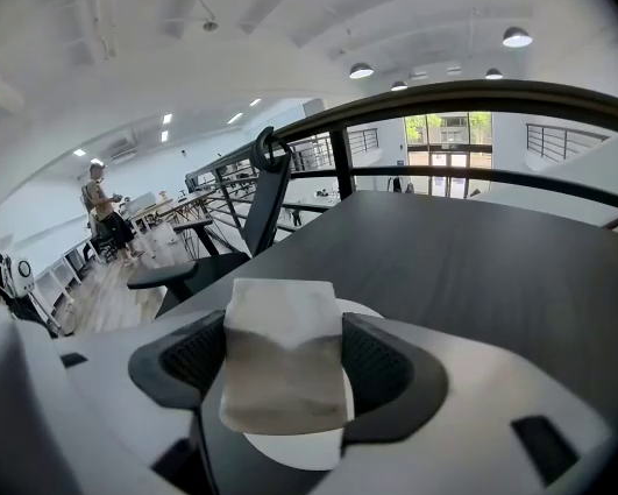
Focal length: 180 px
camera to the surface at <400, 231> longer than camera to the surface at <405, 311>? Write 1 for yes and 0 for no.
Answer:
1
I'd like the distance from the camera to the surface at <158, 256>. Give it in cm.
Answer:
228.7 centimetres
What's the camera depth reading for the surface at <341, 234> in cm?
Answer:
35.7 centimetres
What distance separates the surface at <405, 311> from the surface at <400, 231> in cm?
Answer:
18.4 centimetres
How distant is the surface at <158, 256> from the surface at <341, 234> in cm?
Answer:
315.7 centimetres
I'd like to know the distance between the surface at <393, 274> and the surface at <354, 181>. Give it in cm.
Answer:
57.6 centimetres
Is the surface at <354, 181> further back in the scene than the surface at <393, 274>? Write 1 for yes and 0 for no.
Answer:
1
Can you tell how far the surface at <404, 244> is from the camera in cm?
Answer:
29.1 centimetres
